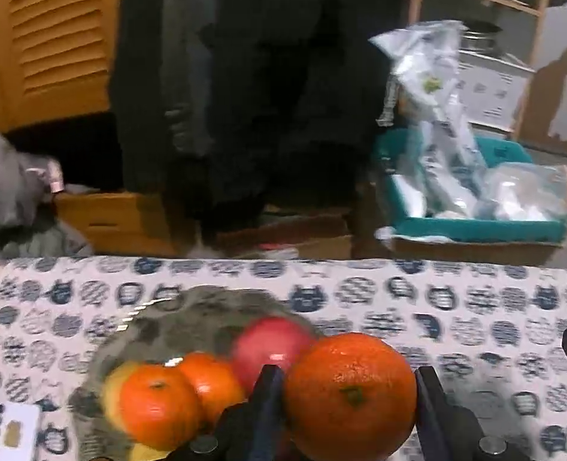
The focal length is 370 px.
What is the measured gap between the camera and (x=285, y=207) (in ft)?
2.92

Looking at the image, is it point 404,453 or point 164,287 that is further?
point 164,287

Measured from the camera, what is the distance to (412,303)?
0.36m

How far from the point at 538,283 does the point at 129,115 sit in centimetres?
67.2

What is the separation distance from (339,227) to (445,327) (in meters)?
0.46

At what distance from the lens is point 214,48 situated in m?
0.48

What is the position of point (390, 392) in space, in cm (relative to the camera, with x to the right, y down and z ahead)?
(2.9, 4.4, 9.1)

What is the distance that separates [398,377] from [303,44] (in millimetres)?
510

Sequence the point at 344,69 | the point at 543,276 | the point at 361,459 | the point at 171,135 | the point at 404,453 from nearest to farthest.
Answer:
the point at 361,459, the point at 404,453, the point at 543,276, the point at 344,69, the point at 171,135

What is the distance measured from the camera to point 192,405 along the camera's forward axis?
0.22m

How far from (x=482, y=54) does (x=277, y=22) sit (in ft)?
1.84

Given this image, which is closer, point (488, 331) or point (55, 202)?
point (488, 331)

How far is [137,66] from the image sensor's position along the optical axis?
1.728 feet

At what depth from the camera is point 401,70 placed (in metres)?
0.47

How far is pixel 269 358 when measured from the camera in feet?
0.85

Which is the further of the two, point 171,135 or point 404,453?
point 171,135

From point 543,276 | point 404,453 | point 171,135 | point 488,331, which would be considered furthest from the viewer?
point 171,135

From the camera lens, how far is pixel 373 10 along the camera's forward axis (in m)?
0.51

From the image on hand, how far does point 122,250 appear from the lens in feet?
2.95

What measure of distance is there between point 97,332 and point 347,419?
36.5cm

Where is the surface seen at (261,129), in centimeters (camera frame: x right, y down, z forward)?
(-3.8, -15.7, 55.9)

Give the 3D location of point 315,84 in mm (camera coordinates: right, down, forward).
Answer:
(47, -250, 595)

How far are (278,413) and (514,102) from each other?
84.0cm
